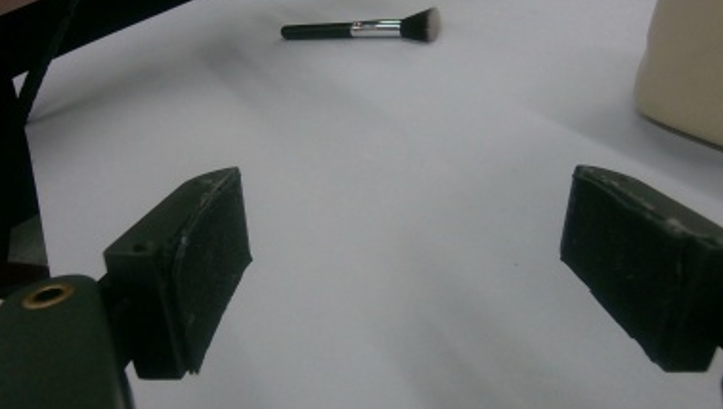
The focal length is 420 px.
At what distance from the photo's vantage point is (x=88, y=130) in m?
0.37

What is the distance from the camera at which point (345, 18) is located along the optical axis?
405 millimetres

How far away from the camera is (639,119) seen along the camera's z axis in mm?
224

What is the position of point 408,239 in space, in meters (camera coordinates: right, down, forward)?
(0.023, 0.017, 0.205)

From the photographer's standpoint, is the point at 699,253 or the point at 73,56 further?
the point at 73,56

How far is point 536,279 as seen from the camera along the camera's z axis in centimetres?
17.4

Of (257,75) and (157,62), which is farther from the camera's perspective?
(157,62)

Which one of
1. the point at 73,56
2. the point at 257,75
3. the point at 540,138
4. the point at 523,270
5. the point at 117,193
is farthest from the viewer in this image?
the point at 73,56

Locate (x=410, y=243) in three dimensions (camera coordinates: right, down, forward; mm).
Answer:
(24, 19, 203)

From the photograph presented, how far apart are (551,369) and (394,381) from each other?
5.8 centimetres

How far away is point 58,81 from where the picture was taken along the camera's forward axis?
0.47 metres

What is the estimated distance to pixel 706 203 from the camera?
179 millimetres

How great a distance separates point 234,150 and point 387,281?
0.16m

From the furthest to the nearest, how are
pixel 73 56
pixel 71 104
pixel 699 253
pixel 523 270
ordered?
pixel 73 56
pixel 71 104
pixel 523 270
pixel 699 253

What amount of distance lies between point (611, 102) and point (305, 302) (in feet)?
0.68

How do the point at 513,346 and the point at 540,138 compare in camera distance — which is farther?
the point at 540,138

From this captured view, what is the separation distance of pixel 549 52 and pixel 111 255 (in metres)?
0.30

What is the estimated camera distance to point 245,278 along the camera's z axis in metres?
0.21

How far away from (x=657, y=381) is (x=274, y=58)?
357 mm

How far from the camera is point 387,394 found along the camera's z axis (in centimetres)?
15.7

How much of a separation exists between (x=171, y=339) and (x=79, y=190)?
0.29m

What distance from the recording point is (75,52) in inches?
20.90

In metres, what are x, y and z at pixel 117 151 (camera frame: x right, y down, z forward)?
(-0.191, -0.041, 0.330)
